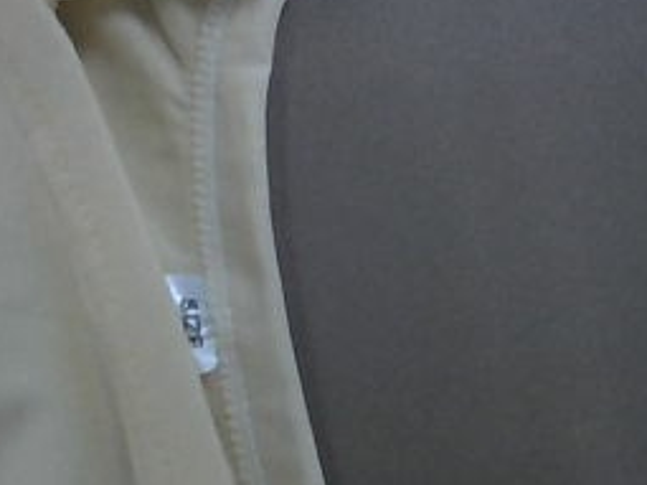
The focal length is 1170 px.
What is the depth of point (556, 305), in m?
0.245
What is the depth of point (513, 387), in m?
0.241
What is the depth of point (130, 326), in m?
0.232
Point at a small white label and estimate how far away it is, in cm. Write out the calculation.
Position in the image: (191, 298)
Endpoints: (183, 276), (212, 368)
Apparent size = √((212 − 183)² + (368 − 276)²) = 96 px
True size ≈ 2.0 cm
Depth = focal length × true size ÷ apparent size = 1170 × 2.0 ÷ 96 = 24.4 cm
